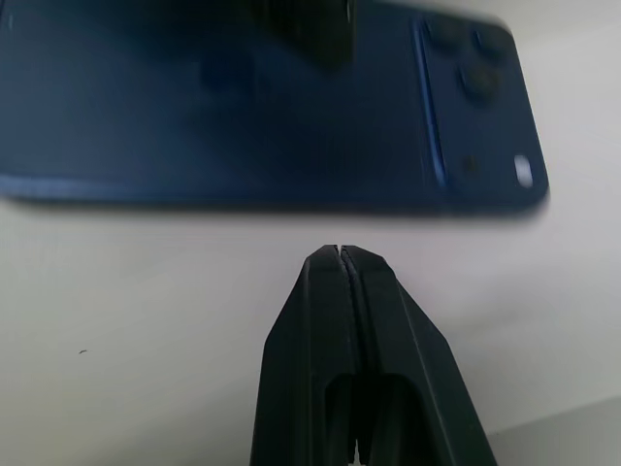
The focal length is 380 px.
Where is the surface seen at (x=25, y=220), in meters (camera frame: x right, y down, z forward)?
(-0.075, -0.003, 0.101)

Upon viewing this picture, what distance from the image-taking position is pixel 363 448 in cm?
6.4

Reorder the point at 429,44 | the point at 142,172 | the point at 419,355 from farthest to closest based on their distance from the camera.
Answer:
the point at 429,44 > the point at 142,172 > the point at 419,355

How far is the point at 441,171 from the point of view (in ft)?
0.414

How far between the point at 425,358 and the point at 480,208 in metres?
0.086

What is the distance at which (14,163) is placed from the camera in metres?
0.097

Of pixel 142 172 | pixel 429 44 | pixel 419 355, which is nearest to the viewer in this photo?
pixel 419 355

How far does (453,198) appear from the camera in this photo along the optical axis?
0.124 metres

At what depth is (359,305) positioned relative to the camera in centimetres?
6.9

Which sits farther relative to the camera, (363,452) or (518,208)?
(518,208)

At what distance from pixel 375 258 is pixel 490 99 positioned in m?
0.102

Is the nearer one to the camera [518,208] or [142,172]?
[142,172]

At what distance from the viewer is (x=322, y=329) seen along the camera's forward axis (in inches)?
2.45

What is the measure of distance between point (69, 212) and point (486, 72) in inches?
5.95

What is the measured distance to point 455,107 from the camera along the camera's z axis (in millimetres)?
137

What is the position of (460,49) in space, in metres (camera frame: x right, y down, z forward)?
(0.058, -0.069, 0.142)

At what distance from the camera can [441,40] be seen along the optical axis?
13.9cm

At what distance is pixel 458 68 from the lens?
140 mm

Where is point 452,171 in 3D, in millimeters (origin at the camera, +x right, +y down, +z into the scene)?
(49, -21, 128)

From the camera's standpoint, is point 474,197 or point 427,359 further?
point 474,197

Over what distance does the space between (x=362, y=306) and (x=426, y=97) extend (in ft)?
0.307

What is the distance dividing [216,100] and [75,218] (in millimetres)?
50
